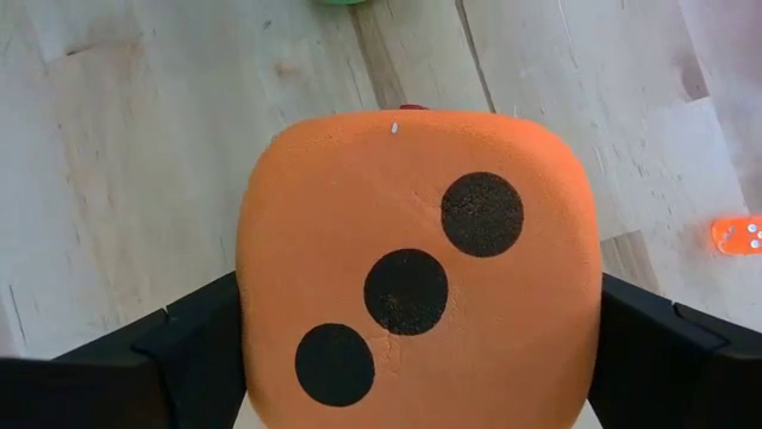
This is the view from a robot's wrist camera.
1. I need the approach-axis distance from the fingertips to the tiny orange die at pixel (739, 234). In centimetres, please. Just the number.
3.9
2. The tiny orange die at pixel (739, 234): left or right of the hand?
right
